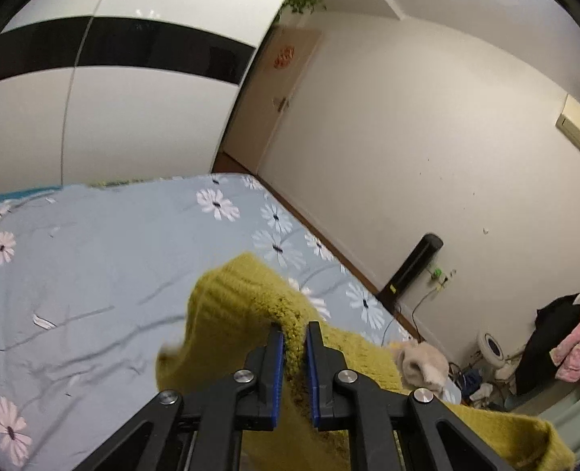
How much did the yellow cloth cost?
The photo can't tell that.
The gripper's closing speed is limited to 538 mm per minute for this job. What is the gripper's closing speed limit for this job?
538 mm per minute.
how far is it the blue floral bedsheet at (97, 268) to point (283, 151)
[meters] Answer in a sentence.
Point (283, 151) lies at a distance from the blue floral bedsheet at (97, 268) of about 2.41 m.
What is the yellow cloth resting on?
The bed.
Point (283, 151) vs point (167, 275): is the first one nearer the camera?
no
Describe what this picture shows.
A black gripper is at a yellow cloth over a bed with a flower-patterned sheet, in a room with pale walls and a door in the background.
